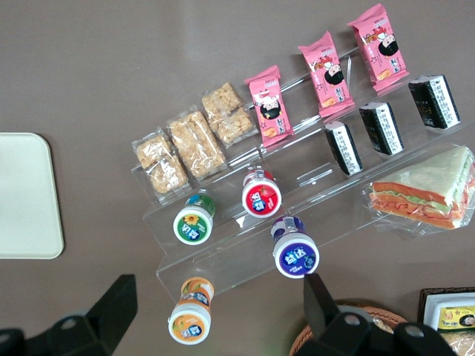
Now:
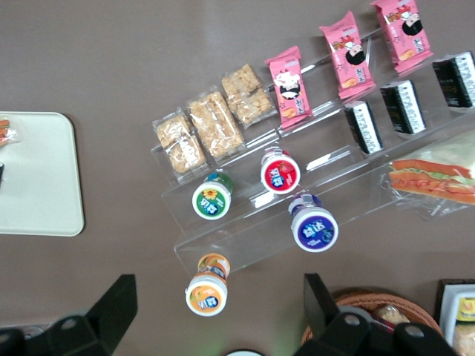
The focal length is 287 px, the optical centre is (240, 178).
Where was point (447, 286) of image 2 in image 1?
[428, 296]
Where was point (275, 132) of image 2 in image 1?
[257, 150]
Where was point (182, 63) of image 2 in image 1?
[161, 81]
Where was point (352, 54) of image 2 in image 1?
[331, 74]
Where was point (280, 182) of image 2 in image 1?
[262, 206]
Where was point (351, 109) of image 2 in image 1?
[331, 131]
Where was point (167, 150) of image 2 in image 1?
[148, 172]
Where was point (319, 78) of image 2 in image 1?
[300, 96]
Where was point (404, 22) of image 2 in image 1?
[381, 43]
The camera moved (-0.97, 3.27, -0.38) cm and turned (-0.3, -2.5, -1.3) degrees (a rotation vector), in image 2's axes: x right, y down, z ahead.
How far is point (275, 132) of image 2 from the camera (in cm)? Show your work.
Same point in image 1: (257, 150)
Lens distortion: small
Corrected for the turn = (257, 150) rotated by (0.3, 2.5, 1.3) degrees = (270, 149)
Disparity in y = 149 − 132 = 17 px
Pixels from centre = 149 − 178 = -29 px
Depth = (focal length × move down − pixels from centre × move ahead) / disparity = (287 × 3.27 − (-29) × (-0.38)) / 17 = (938.49 − 11.02) / 17 = 927.47 / 17 = 54.6 cm
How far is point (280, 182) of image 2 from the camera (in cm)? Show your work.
Same point in image 1: (262, 206)
Lens distortion: small
Corrected for the turn = (262, 206) rotated by (0.3, 2.5, 1.3) degrees = (274, 205)
Disparity in y = 205 − 182 = 23 px
Pixels from centre = 205 − 178 = 27 px
Depth = (focal length × move down − pixels from centre × move ahead) / disparity = (287 × 3.27 − 27 × (-0.38)) / 23 = (938.49 − (-10.26)) / 23 = 948.75 / 23 = 41.2 cm
